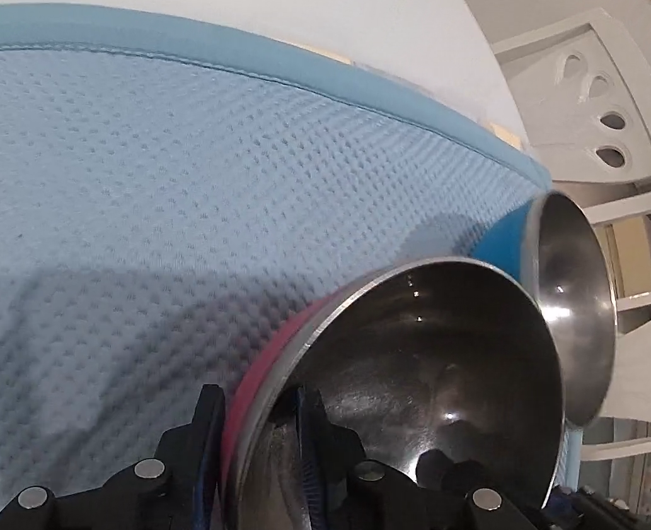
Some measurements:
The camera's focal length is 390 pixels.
**Question:** What distance separates pixel 546,110 from pixel 397,9? In centimetres, please.
**Answer:** About 41.2 cm.

**Question:** I'd like the distance from the camera to pixel 546,117. In centimetres, please.
**Answer:** About 54.3 cm.

**Question:** How far does pixel 397,9 lie from the point of view of this shot? In centimetres, please.
**Answer:** About 27.9 cm.

**Question:** camera to pixel 546,110 distance pls
In centimetres, please.
**Answer:** About 54.4 cm.

**Question:** depth of pixel 83,269
In centimetres, please.
**Answer:** About 11.4 cm.

**Question:** Let me know the depth of pixel 40,493. In centimetres, please.
**Answer:** About 5.2 cm.

